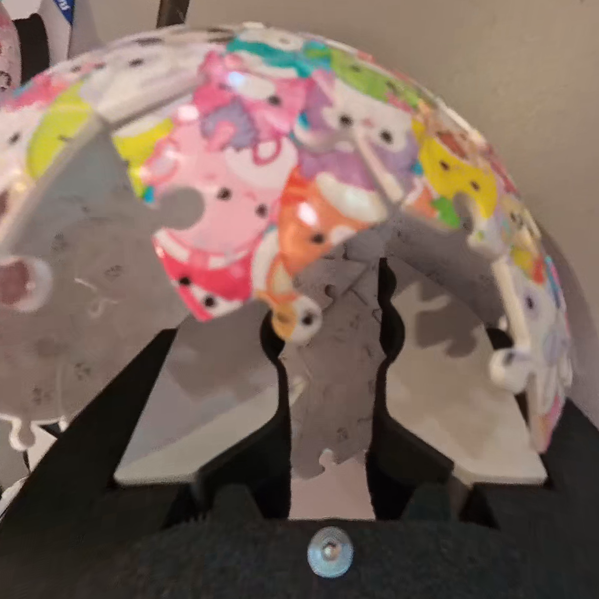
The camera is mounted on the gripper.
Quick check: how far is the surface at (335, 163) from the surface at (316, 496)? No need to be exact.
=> 0.19 m
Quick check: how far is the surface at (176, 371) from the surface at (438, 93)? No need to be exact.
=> 0.12 m
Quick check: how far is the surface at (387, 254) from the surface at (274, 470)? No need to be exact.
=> 0.09 m
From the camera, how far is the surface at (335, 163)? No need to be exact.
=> 0.05 m
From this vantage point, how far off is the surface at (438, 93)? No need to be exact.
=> 0.13 m
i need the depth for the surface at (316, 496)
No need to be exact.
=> 0.20 m
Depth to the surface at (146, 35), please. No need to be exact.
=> 0.06 m
